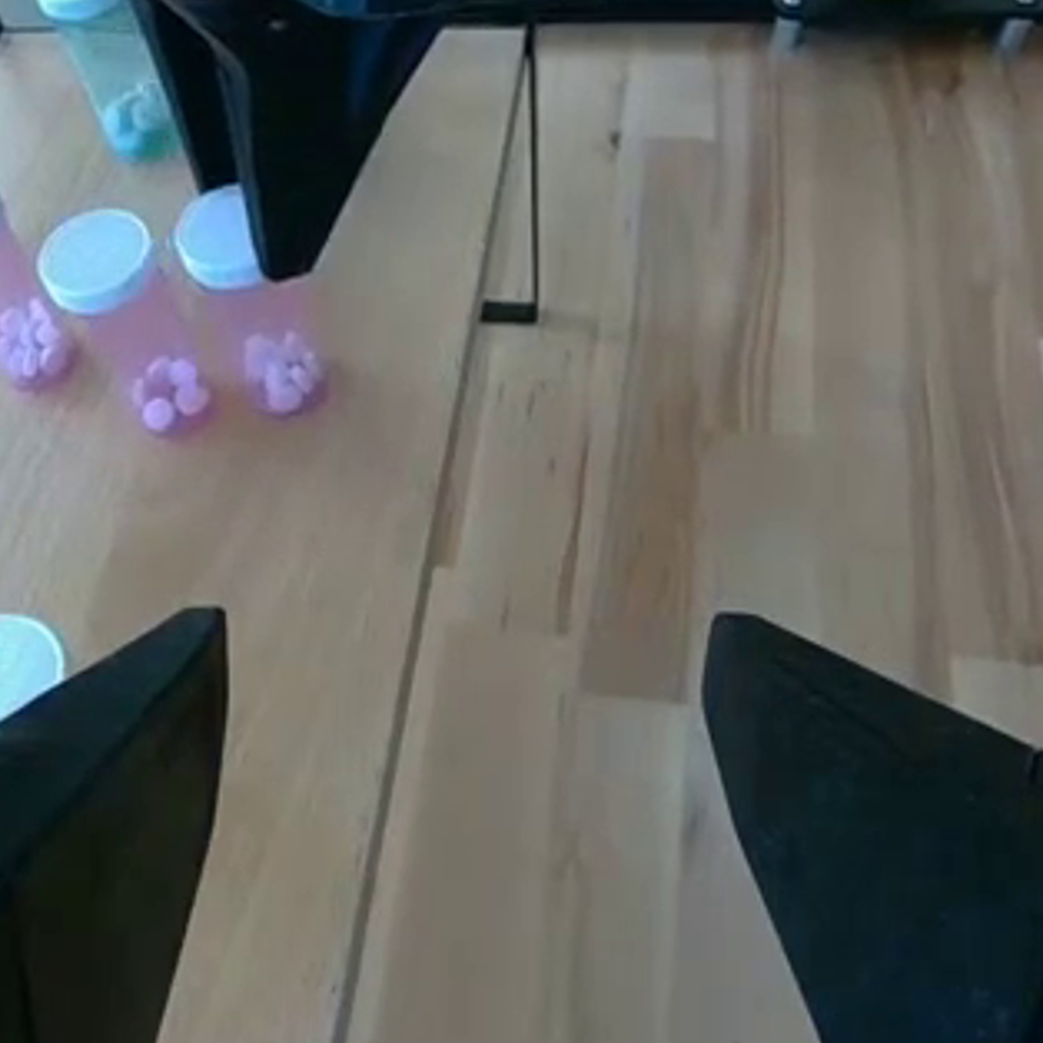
Scanning sideways across the image, starting from which edge, left or right, would the white cap at pixel (97, 250) turn up sooner? Answer: left
Which side of the photo is the white cap at pixel (97, 250) on, left or right? Answer: left
